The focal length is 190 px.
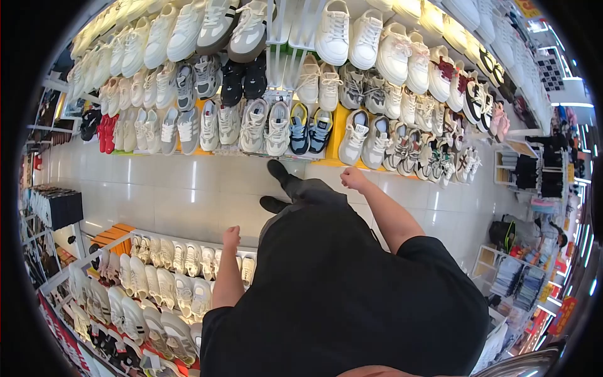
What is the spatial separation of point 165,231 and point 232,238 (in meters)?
1.543

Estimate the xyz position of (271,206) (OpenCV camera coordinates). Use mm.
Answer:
(-309, 37, 1389)

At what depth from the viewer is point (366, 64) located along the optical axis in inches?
17.07

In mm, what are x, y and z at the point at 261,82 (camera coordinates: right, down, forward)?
(-216, -491, 669)

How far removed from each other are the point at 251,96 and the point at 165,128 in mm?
479

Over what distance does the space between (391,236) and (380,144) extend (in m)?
0.512

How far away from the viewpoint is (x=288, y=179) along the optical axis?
4.021 ft

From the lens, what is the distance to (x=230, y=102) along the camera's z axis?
692 millimetres

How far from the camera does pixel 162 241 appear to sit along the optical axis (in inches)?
44.94

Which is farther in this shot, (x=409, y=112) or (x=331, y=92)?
(x=409, y=112)

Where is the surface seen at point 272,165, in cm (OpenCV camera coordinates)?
(-28.5, -24.6, 130.6)

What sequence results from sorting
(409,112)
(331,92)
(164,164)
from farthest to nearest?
(164,164) → (409,112) → (331,92)

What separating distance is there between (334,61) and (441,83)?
389mm

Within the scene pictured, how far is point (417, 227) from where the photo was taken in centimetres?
37.9

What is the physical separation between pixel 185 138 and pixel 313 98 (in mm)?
622

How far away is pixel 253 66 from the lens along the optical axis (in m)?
0.607

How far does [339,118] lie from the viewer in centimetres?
82.5

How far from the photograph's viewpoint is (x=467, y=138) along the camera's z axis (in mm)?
1176

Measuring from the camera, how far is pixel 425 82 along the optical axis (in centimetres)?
46.0

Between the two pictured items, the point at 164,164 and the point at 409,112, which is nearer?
the point at 409,112

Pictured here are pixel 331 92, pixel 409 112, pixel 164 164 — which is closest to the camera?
pixel 331 92

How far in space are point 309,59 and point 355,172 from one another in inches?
21.19
